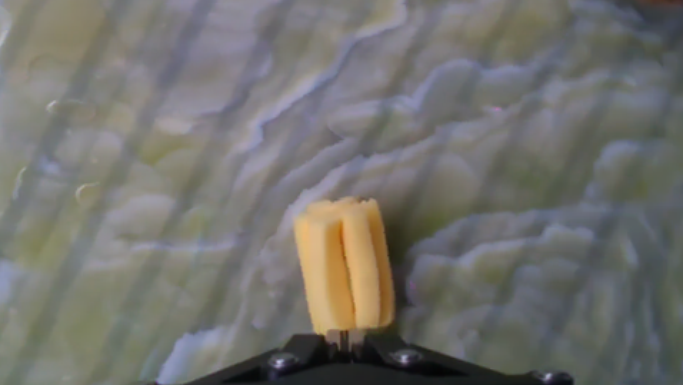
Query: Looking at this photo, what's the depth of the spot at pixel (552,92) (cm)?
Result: The depth is 39.1 cm.
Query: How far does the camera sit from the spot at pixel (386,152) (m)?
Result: It's 0.384 m away.
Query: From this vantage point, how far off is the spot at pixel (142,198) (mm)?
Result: It's about 372 mm away.
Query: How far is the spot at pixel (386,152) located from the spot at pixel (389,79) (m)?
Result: I'd say 0.043 m.
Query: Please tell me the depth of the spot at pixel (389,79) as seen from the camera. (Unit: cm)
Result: The depth is 38.0 cm.
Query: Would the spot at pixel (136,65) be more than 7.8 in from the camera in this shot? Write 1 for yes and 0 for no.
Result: 1
